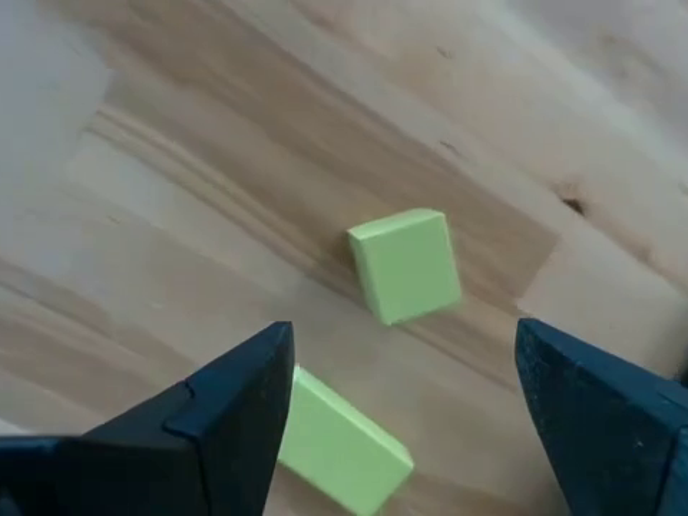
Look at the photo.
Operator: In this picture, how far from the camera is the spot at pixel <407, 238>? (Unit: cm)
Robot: I'd say 15.9 cm.
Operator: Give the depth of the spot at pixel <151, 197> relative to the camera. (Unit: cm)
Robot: About 17.7 cm from the camera.
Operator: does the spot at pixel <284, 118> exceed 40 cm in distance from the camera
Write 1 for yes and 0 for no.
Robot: 0
